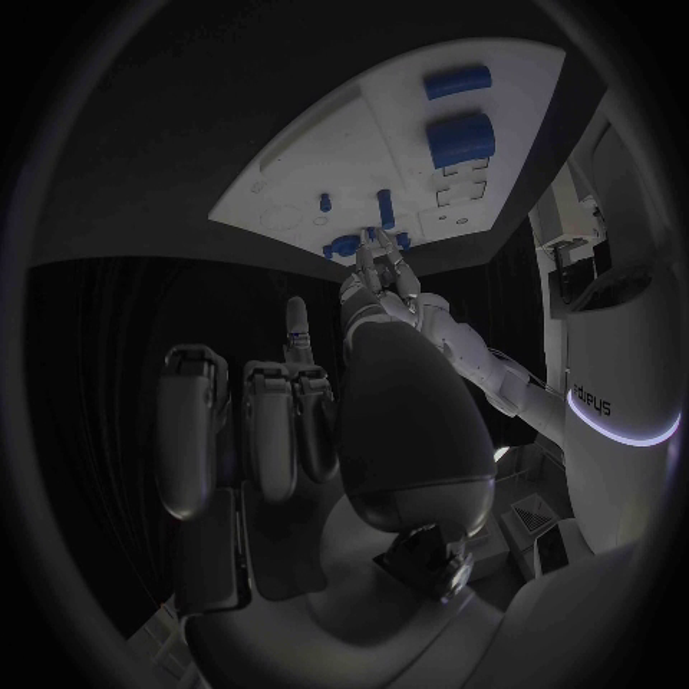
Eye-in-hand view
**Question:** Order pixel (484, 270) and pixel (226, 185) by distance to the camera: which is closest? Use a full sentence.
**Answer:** The nearer to the camera, of pixel (484, 270) and pixel (226, 185), is pixel (226, 185).

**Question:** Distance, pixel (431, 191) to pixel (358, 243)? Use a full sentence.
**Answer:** Pixel (358, 243) lies at a distance from pixel (431, 191) of about 15.9 centimetres.

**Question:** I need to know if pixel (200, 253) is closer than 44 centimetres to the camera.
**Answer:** yes

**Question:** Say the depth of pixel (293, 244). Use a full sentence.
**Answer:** The estimated depth of pixel (293, 244) from the camera is 33.5 centimetres.

